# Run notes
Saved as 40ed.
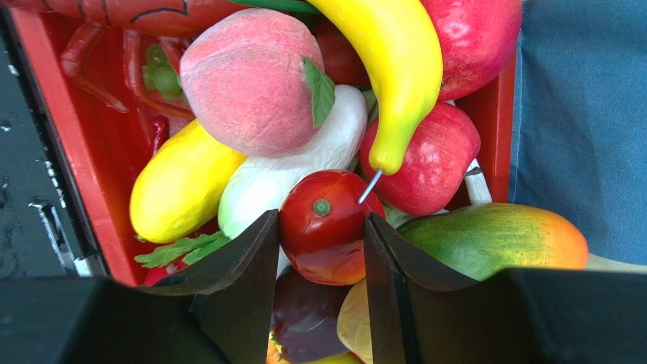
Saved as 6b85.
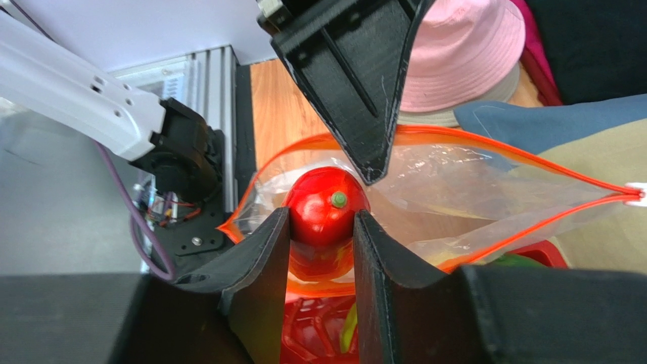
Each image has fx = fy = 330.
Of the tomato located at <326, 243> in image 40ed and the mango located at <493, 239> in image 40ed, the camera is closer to the tomato.
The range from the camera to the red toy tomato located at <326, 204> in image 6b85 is 0.140 metres.
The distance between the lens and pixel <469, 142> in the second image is 0.198 metres.
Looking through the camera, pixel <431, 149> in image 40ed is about 0.195 metres away.
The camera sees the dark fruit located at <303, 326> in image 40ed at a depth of 0.212 metres.
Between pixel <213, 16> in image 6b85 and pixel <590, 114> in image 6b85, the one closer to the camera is pixel <590, 114> in image 6b85.
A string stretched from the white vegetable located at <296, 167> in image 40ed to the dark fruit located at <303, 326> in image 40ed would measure 0.105 metres.
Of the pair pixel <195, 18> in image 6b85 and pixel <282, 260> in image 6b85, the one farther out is pixel <195, 18> in image 6b85.
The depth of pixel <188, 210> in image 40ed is 0.215 metres.
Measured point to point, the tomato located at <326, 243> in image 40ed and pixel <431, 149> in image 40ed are 0.097 metres apart.
